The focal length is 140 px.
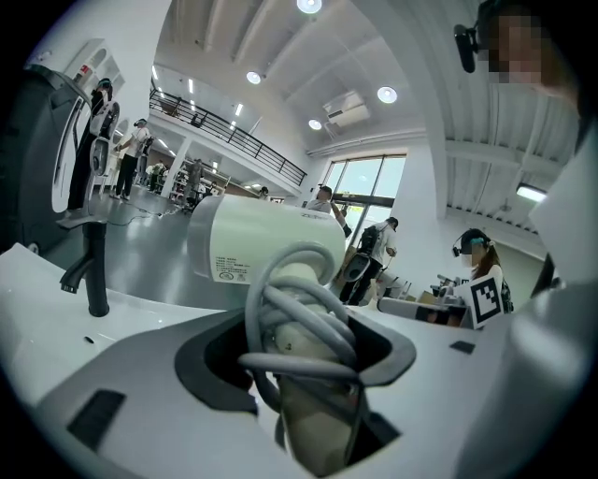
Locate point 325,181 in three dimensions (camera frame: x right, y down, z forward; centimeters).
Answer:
(120.2, -246.0, 579.5)

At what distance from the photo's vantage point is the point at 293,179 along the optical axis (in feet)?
20.928

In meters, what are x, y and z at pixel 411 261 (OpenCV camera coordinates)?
(2.475, 0.520, 2.553)

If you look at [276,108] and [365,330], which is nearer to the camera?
[365,330]

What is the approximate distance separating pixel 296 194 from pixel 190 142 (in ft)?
15.832

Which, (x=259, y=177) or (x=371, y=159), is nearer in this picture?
(x=371, y=159)

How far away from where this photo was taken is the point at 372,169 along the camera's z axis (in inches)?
170.76

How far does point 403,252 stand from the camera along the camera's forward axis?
8.975 feet

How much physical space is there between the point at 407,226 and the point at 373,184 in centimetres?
206.0

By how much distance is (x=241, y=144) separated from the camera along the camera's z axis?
15.125ft

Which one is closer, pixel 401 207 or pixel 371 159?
pixel 401 207

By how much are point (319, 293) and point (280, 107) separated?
24.704ft

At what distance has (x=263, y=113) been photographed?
4.777 meters

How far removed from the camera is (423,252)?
2406 mm

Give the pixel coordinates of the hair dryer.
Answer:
[257, 242]

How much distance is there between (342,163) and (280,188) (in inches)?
115.67

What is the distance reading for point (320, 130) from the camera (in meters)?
5.368

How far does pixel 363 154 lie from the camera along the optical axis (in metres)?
4.503
